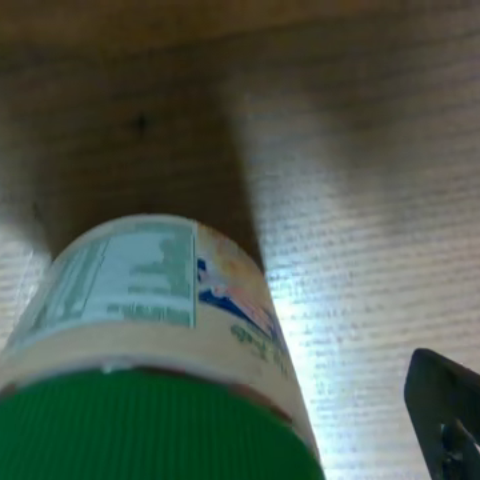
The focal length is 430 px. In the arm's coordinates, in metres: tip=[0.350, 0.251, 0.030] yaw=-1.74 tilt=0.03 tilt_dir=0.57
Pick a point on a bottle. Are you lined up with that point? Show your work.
Bottle: at (147, 335)
Spot straight below the gripper: (184, 300)
Gap right in the image ≈ -0.006 m
Gap up in the image ≈ 0.027 m (as if seen from straight overhead; perspective puts the point's pixel below the landing spot)
Image right, in the arm's axes = (cos(yaw), sin(yaw)) = (cos(-1.74), sin(-1.74)) = (-0.168, -0.986)
Image up, in the arm's axes = (-sin(yaw), cos(yaw)) = (0.986, -0.168)
Move = gap right × image right + gap up × image up = -0.006 × (-0.168, -0.986) + 0.027 × (0.986, -0.168) = (0.028, 0.001) m
Goal = tip + move = (0.350, 0.251) + (0.028, 0.001) = (0.378, 0.252) m
Length of the move = √(0.028² + 0.001²) = 0.028 m
Lined up (within 0.02 m)? 0.028 ≥ 0.02, so no
